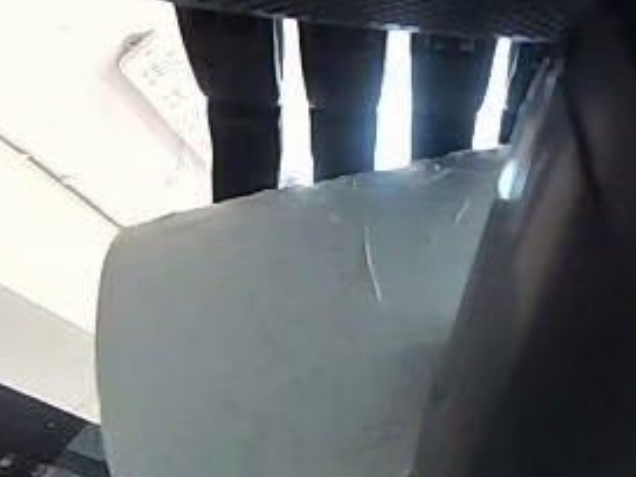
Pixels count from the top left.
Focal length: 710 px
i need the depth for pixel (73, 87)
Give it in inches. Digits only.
34.5
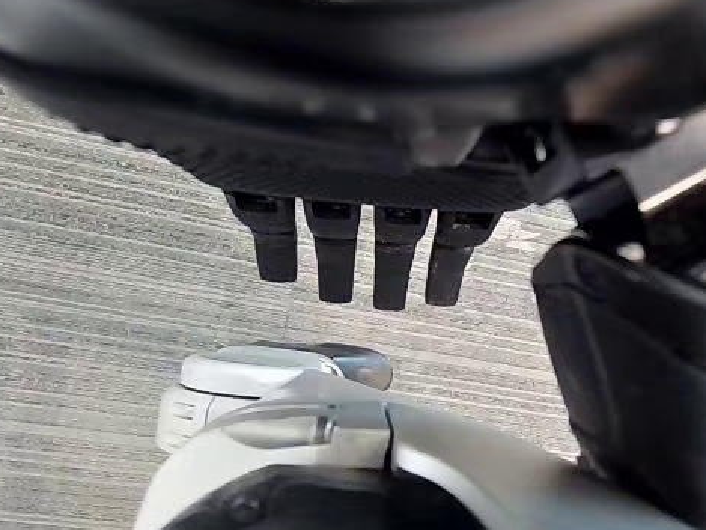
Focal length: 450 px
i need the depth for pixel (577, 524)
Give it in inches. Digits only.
2.3
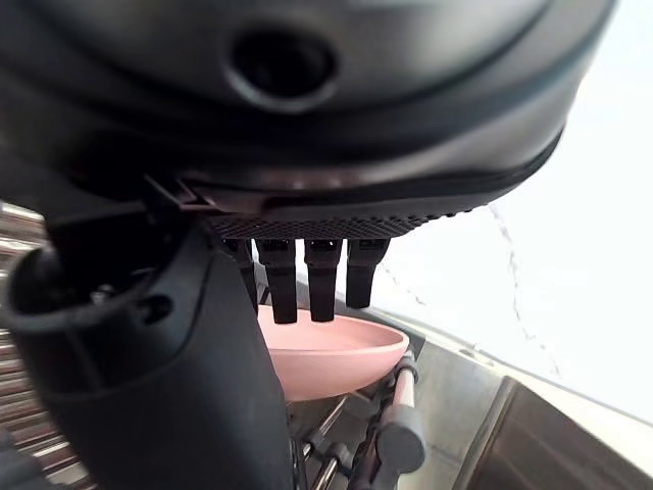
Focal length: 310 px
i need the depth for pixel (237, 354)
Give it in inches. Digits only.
2.7
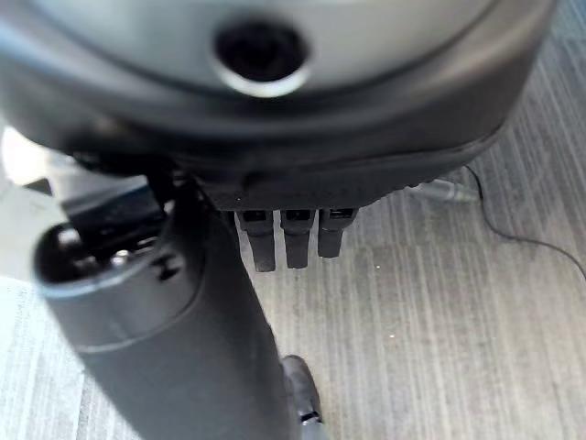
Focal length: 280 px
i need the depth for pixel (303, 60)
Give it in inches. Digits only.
1.9
